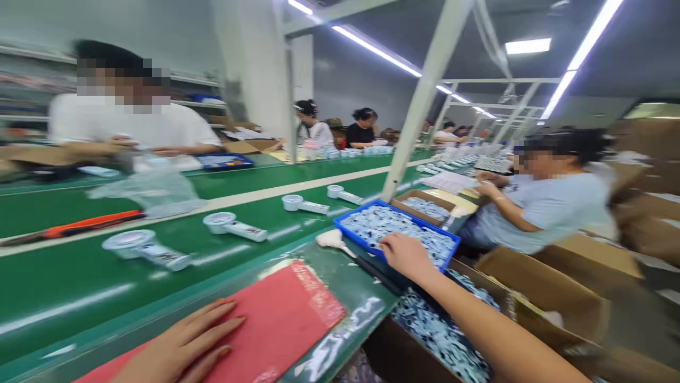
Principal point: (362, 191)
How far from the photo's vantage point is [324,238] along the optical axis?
1.482ft

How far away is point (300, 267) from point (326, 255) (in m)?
0.07

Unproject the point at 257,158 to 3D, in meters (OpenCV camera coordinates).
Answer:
(-0.662, -0.278, 1.060)

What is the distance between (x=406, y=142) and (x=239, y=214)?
0.63 meters

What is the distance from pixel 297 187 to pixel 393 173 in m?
0.41

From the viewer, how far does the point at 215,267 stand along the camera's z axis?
375 mm

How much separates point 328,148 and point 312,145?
128 mm

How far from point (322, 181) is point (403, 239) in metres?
0.55

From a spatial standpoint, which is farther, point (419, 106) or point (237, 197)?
point (237, 197)

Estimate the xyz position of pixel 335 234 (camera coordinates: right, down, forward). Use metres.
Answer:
(-0.076, 0.157, 0.467)

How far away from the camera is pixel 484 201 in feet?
3.55

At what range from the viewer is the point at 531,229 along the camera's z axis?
2.413 ft

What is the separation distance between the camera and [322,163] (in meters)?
1.26

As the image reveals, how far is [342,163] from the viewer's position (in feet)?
4.77

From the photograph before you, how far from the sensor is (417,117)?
471mm

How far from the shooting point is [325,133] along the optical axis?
168.9 cm

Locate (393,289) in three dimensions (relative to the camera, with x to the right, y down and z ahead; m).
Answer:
(0.066, 0.283, 0.367)

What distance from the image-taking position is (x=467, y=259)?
1.09 m

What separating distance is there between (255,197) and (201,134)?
0.76 meters
